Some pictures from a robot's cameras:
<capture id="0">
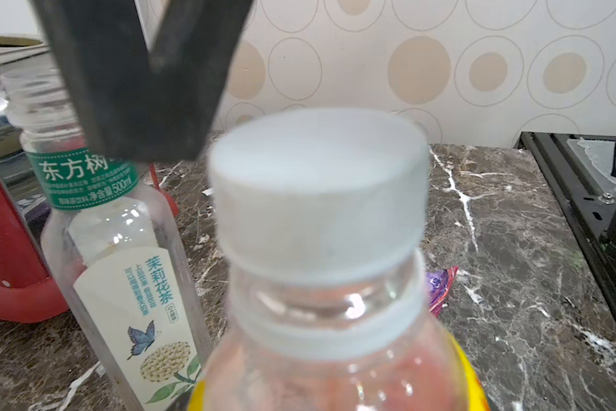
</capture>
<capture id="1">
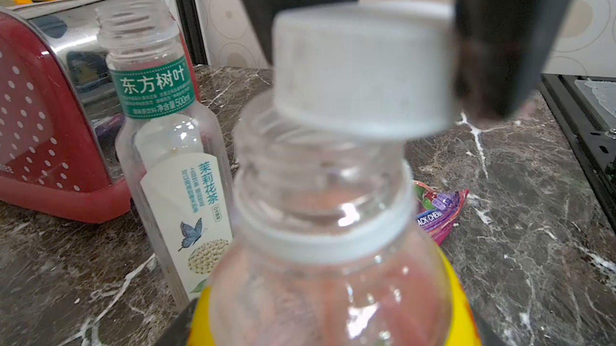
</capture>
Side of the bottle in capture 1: left.
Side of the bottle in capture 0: left.
